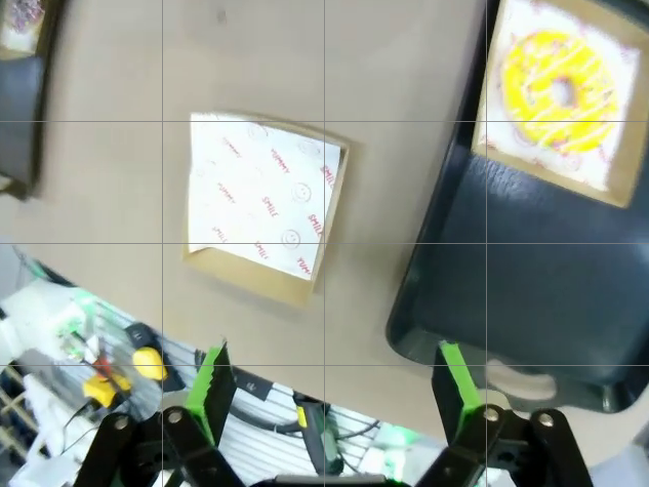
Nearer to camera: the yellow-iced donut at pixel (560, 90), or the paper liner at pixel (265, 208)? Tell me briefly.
It looks like the yellow-iced donut is nearer.
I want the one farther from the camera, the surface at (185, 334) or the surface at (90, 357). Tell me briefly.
The surface at (90, 357) is the farther one.
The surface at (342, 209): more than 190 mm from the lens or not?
Yes.
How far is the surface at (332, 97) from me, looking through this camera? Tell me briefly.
Estimated at 287 mm.
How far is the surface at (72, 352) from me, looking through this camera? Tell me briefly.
That's 628 mm.
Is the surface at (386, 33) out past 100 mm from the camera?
Yes.
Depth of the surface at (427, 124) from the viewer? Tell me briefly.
274 mm from the camera.
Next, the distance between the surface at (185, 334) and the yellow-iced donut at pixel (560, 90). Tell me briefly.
That's roughly 436 mm.
